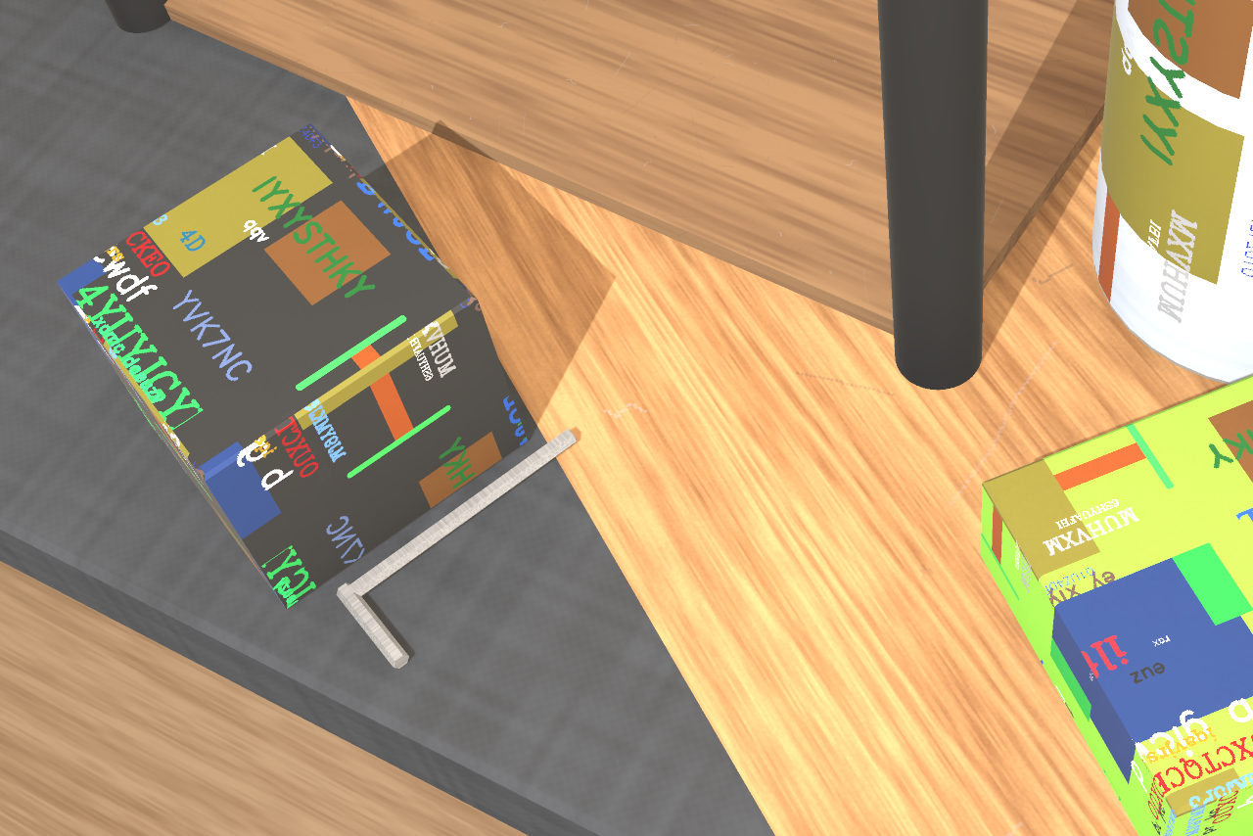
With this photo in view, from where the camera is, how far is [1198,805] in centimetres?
29.4

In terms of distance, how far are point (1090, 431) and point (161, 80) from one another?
10.07 inches

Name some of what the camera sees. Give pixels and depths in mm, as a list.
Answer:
- box (301, 359): 345 mm

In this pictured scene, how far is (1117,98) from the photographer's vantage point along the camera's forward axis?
0.339 metres

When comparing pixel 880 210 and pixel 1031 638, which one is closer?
pixel 1031 638

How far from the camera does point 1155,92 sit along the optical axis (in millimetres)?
321

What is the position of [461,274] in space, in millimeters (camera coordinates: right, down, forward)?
(-38, -33, 419)

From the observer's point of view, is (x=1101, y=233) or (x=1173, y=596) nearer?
(x=1173, y=596)

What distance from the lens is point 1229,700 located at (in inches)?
11.91

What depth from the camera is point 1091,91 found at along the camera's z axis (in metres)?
0.414

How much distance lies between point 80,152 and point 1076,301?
25.0 centimetres

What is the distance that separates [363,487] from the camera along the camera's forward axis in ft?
1.194

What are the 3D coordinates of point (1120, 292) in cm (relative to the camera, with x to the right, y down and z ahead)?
(10.2, -2.6, 37.3)

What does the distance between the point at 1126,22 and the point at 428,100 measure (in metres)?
0.184

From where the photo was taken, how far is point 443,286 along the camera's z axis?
0.350m

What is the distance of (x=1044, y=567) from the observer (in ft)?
1.055

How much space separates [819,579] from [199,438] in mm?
124

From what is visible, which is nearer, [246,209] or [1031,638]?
[1031,638]
